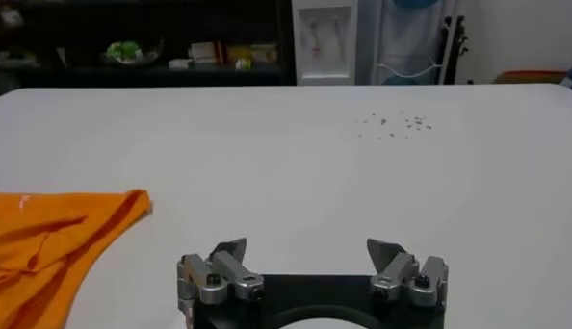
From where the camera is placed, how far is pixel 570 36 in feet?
5.32

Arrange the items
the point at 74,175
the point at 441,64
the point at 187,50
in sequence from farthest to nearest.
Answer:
the point at 187,50, the point at 441,64, the point at 74,175

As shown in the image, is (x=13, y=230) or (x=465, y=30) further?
(x=465, y=30)

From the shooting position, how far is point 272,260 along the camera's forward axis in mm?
309

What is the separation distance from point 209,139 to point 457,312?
15.88 inches

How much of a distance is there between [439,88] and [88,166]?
622 mm

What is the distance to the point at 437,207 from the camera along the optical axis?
349 mm

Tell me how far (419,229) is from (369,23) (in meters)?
1.69

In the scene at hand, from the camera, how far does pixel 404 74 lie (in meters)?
1.87

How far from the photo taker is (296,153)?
45.9cm

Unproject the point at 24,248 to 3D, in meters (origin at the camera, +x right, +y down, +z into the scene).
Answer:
(-0.284, 0.092, 0.344)

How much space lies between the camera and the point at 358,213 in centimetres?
35.2

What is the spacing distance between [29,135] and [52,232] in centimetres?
32.1

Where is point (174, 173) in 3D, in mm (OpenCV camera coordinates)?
(-155, 13, 443)

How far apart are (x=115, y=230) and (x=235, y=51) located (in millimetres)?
1712

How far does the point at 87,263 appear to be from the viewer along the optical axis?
323 millimetres

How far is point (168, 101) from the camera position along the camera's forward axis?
653 mm

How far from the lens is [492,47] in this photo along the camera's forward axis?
5.643 ft

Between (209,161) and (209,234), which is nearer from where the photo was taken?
(209,234)

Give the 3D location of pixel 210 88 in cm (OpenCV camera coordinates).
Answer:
(-16.4, -16.4, 69.1)

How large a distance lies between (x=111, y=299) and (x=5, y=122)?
0.56 meters

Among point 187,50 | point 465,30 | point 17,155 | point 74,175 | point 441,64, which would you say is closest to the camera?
point 74,175

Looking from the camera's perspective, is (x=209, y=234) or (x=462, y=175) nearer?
(x=209, y=234)
